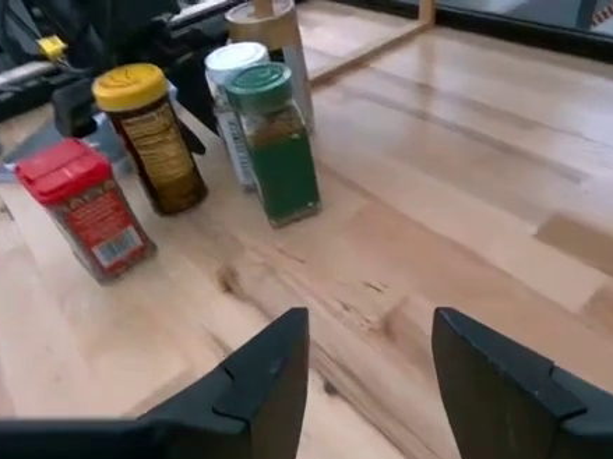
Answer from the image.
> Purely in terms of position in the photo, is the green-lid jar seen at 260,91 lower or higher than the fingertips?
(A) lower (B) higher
B
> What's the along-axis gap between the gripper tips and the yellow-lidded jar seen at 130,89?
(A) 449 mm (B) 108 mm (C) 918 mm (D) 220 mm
D
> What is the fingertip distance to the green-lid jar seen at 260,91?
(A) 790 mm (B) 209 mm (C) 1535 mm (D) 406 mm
B
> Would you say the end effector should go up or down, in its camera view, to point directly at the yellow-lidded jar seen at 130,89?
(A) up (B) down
A
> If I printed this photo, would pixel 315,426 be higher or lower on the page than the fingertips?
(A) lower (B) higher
A
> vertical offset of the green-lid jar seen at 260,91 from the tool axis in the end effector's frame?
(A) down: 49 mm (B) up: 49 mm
B
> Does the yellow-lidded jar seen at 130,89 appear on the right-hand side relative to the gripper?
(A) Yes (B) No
B
